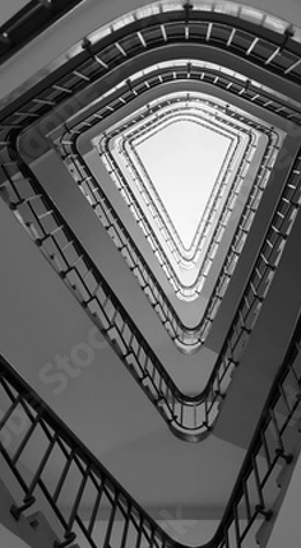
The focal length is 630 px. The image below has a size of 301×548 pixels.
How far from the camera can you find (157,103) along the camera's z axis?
11398 mm

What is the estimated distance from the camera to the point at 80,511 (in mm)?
7388

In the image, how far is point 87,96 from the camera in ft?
24.7

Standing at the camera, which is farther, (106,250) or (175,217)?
(175,217)

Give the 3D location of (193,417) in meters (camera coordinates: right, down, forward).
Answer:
(0.61, 2.05, 8.94)

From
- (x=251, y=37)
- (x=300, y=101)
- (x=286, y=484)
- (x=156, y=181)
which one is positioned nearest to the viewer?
(x=286, y=484)

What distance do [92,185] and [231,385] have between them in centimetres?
381

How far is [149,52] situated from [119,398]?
397cm

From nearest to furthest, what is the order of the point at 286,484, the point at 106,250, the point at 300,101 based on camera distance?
the point at 286,484, the point at 300,101, the point at 106,250

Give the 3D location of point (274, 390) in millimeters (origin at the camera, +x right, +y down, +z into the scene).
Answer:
(710, 667, 3592)

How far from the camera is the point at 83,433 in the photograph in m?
7.27

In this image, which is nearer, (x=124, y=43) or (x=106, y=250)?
(x=124, y=43)

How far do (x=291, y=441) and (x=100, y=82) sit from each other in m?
4.62

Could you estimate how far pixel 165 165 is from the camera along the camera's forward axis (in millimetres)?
17299

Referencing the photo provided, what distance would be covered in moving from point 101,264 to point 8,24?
4539 mm

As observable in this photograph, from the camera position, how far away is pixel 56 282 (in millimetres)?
6088

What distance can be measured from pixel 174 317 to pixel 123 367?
3.30m

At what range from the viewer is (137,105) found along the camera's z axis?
10.0 meters

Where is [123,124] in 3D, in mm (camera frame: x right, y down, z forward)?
(-505, -2750, 11531)

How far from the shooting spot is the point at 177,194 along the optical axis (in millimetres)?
17486

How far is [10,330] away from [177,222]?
38.7 feet

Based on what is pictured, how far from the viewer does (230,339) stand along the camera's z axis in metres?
7.40

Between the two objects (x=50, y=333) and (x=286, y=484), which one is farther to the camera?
(x=50, y=333)
